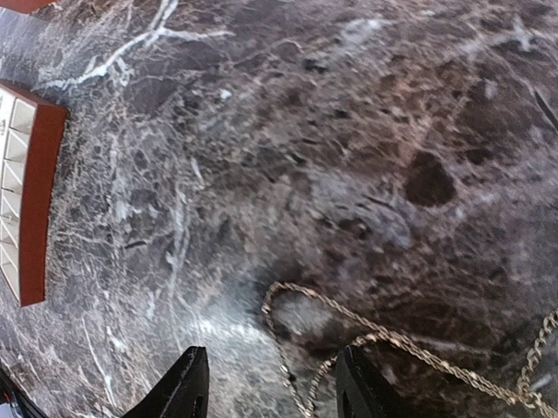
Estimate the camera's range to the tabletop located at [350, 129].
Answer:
9 cm
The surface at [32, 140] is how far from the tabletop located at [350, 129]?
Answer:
18 cm
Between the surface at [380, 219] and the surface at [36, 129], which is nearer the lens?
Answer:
The surface at [380, 219]
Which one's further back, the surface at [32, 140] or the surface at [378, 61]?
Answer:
The surface at [32, 140]
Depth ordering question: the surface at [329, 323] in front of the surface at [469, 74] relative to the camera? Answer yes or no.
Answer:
No
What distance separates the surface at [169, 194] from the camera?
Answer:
12 cm
